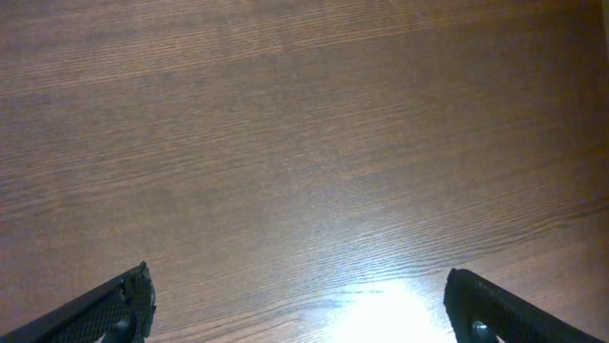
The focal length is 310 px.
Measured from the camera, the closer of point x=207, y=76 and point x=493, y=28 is point x=207, y=76.
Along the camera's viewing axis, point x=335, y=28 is 32.4 centimetres out.
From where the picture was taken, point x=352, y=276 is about 33.2 centimetres away.
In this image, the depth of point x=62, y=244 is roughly 27.2 centimetres.
